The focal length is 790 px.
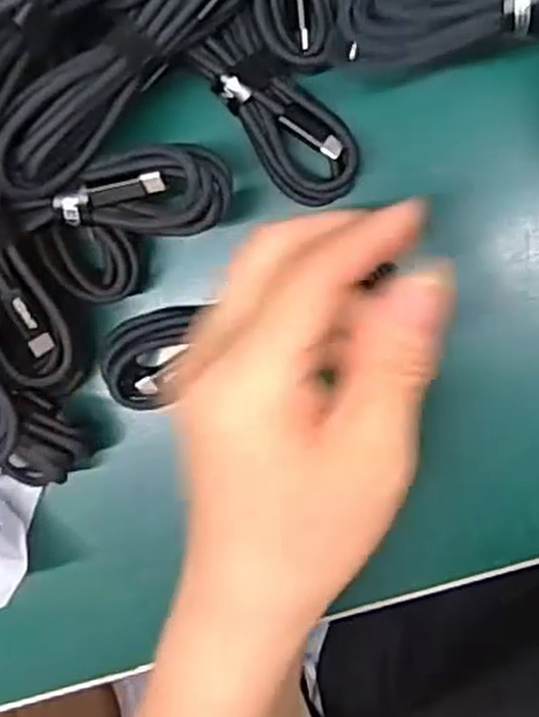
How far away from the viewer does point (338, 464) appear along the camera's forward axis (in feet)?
0.653

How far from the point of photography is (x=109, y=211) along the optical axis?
282 mm

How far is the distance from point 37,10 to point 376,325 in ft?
0.466

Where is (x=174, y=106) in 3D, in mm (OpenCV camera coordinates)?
(-36, -99, 309)

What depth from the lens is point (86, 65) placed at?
10.16 inches

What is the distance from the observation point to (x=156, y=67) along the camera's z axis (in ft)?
0.889

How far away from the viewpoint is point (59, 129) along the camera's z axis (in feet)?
0.861

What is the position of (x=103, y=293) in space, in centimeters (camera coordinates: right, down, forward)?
(-6.1, -2.6, 30.8)

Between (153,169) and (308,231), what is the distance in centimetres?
7.5

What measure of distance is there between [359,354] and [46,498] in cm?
19.0

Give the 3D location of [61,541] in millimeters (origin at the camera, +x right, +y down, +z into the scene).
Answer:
(-84, 75, 351)

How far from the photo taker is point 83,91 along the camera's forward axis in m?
0.261

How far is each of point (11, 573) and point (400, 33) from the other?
242mm

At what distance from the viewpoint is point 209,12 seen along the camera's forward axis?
27.3 cm

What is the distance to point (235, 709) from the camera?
24.5cm

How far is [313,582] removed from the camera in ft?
0.711
